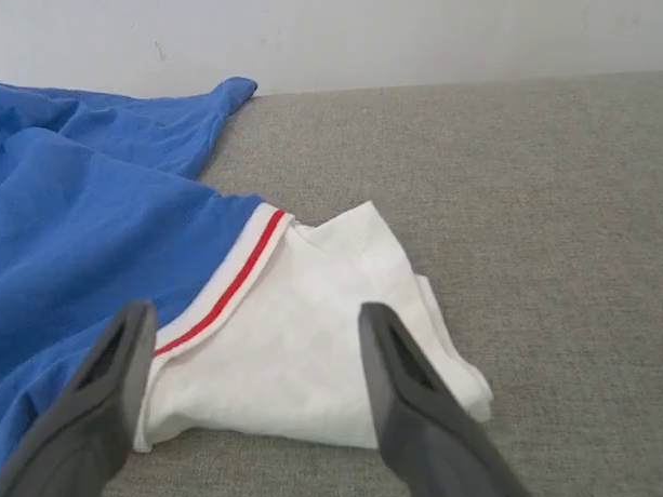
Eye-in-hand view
The spot at pixel <259, 374> sits 8 inches from the camera.
The T-shirt at <1, 294> lies at roughly 8 inches from the camera.
The spot at pixel <156, 466> appears at a camera distance of 7 inches.
The camera is separated from the spot at pixel <231, 103> by 16 inches.
Between the spot at pixel <347, 283> and the spot at pixel <137, 492>, the one lying at greater depth is the spot at pixel <347, 283>.
When the spot at pixel <2, 325> and the spot at pixel <74, 133> are compared by distance to the camera, the closer is the spot at pixel <2, 325>.
